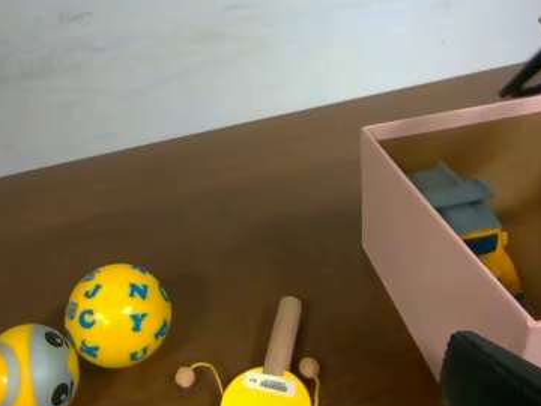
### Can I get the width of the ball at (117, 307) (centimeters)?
6.1 centimeters

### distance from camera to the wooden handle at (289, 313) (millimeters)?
313 millimeters

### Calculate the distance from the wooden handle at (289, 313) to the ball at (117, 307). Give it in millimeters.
109 millimeters

